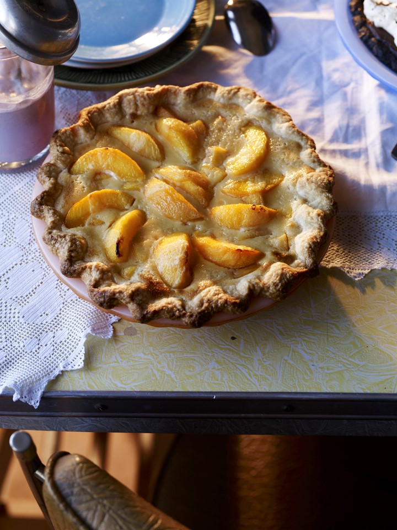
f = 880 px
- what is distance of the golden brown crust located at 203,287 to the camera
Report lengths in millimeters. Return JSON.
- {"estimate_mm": 688}
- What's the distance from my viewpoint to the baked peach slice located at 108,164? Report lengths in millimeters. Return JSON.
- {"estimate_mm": 746}
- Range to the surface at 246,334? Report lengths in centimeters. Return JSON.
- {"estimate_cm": 71.9}
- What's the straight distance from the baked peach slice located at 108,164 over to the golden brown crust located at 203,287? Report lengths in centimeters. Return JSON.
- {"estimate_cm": 14.3}
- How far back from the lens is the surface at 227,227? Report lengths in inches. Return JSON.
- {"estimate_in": 28.7}
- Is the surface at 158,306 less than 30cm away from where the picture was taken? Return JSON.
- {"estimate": false}
